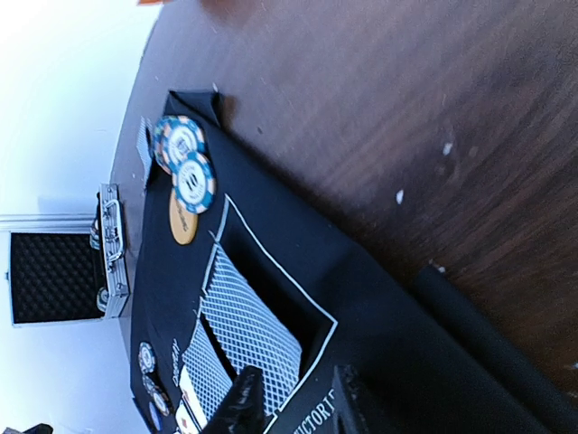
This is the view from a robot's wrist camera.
**In this picture, how far from the camera is the point at [235, 171]? Tell me briefly.**
Somewhere near 15.8cm.

**What is the distance between the camera and the point at [35, 323]? Tell me briefly.**
Roughly 42.8cm.

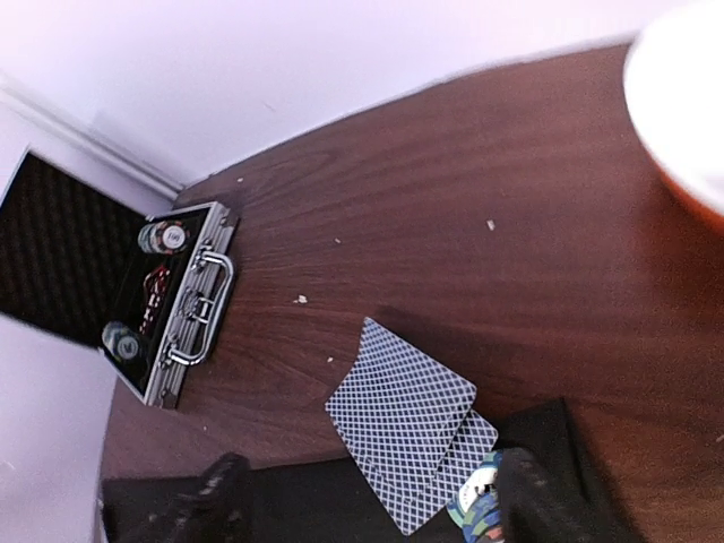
**In this picture, how far from the camera is the point at [308, 120]? Tell me briefly.**
Somewhere near 36.6cm.

**What is the distance between the camera and the point at [184, 287]? Tell me briefly.**
Roughly 32.5cm.

